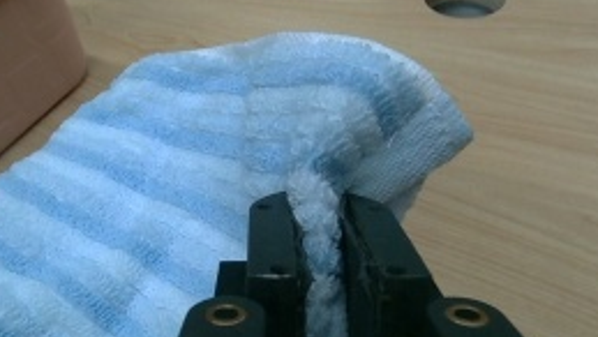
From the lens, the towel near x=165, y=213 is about 129 millimetres away.
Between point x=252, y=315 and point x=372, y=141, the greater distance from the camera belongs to point x=372, y=141.
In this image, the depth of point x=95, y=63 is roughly 320 millimetres.
